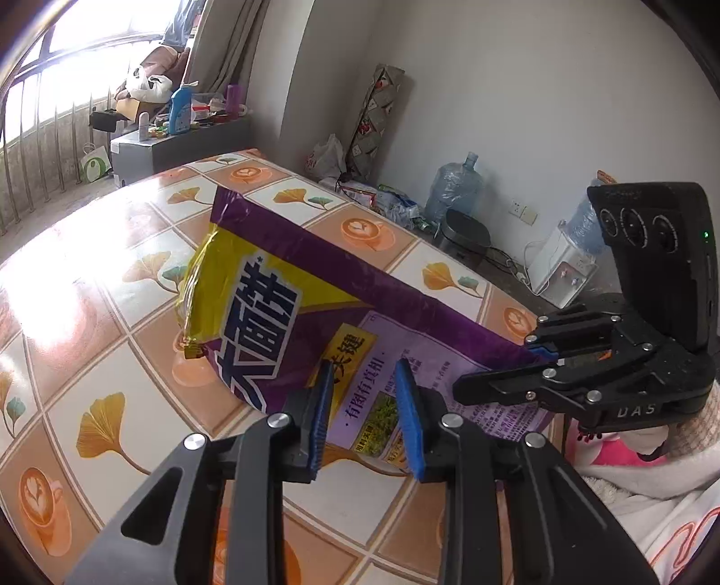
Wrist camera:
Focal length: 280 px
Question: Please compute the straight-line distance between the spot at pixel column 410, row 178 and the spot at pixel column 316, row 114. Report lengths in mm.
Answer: approx. 679 mm

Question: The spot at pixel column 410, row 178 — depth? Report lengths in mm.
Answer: approx. 1547 mm

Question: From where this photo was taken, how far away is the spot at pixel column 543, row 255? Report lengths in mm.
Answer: approx. 1340 mm

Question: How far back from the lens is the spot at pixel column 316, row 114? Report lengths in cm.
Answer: approx. 119 cm

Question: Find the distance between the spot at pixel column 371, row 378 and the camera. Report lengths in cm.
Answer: approx. 12 cm

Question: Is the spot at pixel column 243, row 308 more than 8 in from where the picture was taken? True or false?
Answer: false

